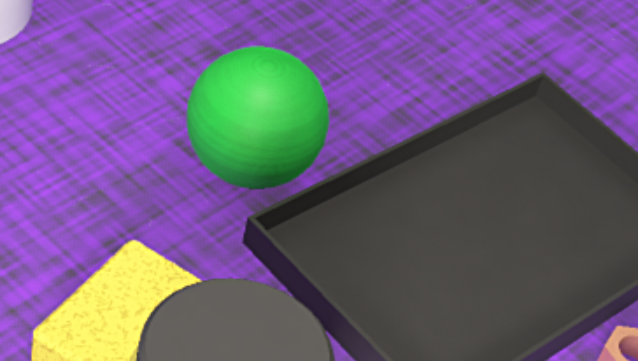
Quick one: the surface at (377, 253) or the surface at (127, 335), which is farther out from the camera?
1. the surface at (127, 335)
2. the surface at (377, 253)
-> 2
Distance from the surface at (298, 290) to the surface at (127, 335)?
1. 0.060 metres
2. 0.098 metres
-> 2
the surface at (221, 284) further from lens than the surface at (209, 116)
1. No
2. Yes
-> 1
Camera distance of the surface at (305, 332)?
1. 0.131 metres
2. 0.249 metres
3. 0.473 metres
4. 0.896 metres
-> 3
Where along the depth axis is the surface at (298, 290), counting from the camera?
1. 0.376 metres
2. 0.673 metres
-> 2
